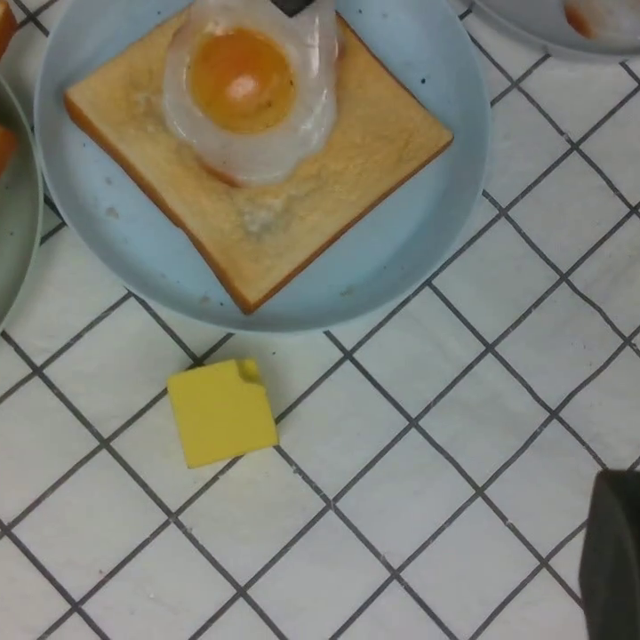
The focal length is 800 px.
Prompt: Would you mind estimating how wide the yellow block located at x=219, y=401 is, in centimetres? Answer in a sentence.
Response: To grasp the yellow block located at x=219, y=401, the gripper must open about 3.4 centimetres.

